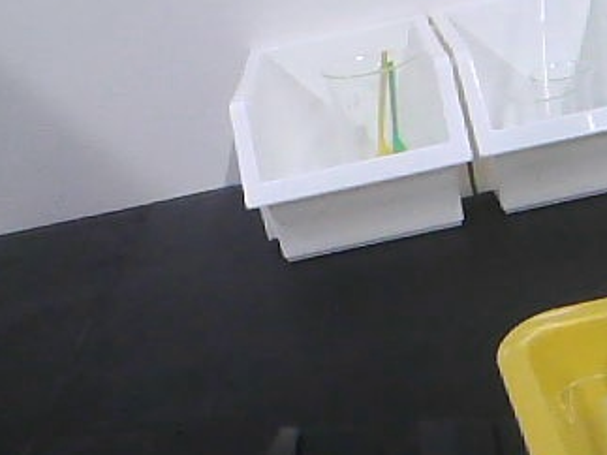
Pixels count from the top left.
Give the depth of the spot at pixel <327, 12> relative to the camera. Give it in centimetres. Approximately 80.2 centimetres.
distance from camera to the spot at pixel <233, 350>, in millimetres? It's roughly 559 millimetres from the lens.
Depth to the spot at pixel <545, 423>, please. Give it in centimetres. The spot at pixel <545, 423> sits about 36.4 centimetres away.
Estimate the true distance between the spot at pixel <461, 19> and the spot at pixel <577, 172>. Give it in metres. Just about 0.223 metres.
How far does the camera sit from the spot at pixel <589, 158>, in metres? 0.620 metres, roughly.
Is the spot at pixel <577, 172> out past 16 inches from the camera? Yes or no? yes
